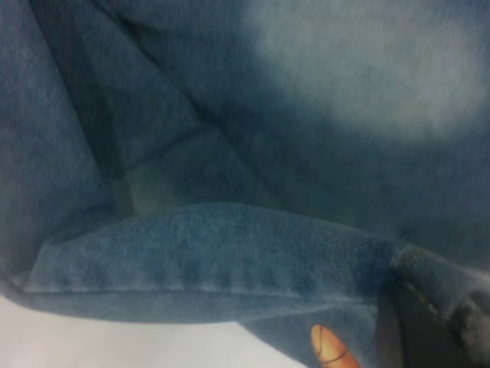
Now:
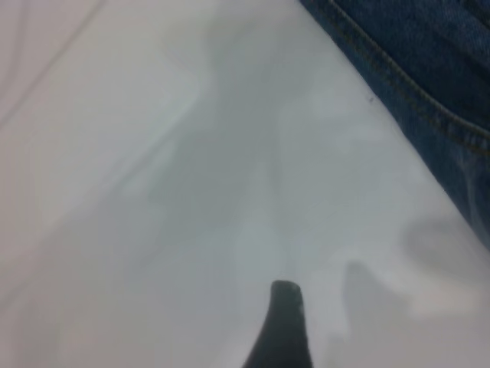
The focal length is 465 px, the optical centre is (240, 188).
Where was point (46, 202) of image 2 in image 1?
out of view
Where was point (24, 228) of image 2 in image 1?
out of view
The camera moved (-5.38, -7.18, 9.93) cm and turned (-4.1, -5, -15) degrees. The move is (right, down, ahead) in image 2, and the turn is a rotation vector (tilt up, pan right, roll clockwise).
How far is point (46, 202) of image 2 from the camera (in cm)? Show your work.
Same point in image 1: out of view, so can't triangulate
Depth: about 30.7 cm
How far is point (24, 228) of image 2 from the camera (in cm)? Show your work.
Same point in image 1: out of view, so can't triangulate
Depth: about 31.2 cm
